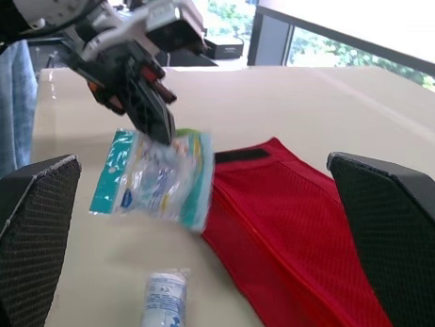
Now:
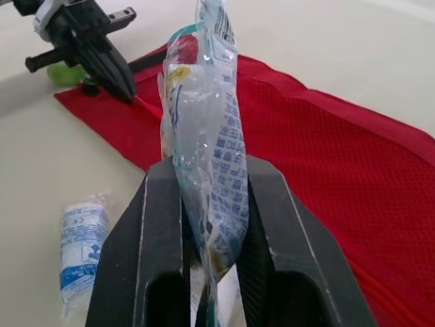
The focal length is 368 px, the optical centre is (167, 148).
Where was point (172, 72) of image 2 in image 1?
moved
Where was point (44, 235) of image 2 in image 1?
[124, 291]
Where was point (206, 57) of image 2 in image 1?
moved
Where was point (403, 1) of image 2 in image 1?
out of view
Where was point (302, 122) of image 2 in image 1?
hidden
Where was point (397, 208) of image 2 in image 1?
out of view
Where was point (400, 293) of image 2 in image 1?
out of view
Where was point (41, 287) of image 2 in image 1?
out of view
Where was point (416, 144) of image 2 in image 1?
out of view
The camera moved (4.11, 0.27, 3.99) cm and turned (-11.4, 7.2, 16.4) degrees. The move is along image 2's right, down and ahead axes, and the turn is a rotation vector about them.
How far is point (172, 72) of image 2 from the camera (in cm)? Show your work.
Match in image 1: it moved, so can't triangulate
Depth ≈ 7.9 cm
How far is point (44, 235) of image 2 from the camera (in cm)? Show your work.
Match in image 1: (124, 291)
Lens distortion: small
Corrected for the turn = (124, 291) rotated by (11.4, -7.2, -16.4) degrees = (111, 227)
Parallax in x = 111 − 44 = 67 px
Pixels from centre = 111 − 167 = -56 px
Depth = (focal length × move right − pixels from centre × move ahead) ÷ parallax = (368 × 4.11 − (-56) × 3.99) ÷ 67 = (1512.48 − (-223.44)) ÷ 67 = 1735.92 ÷ 67 = 25.9 cm
